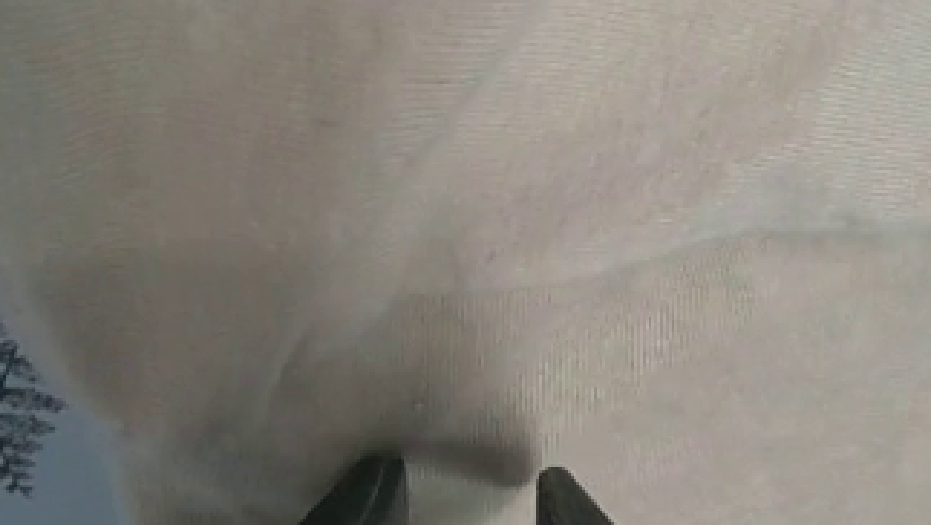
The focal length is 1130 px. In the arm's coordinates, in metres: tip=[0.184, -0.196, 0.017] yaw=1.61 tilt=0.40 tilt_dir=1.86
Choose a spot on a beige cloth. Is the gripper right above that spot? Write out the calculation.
Beige cloth: at (802, 93)
Going straight down, the gripper lands at: (457, 482)
Error right in the image: about 0.038 m
Error up in the image: about 0.053 m
Image right, in the arm's axes = (cos(yaw), sin(yaw)) = (cos(1.61), sin(1.61)) = (-0.039, 0.999)
Image up, in the arm's axes = (-sin(yaw), cos(yaw)) = (-0.999, -0.039)
Move = error right * image right + error up * image up = 0.038 * (-0.039, 0.999) + 0.053 * (-0.999, -0.039) = (-0.054, 0.036) m
New position = tip + move = (0.184, -0.196) + (-0.054, 0.036) = (0.130, -0.160) m
Distance to move = sqrt((-0.054)^2 + 0.036^2) = 0.065 m
Lined up (within 0.02 m)? 0.065 >= 0.02, so no
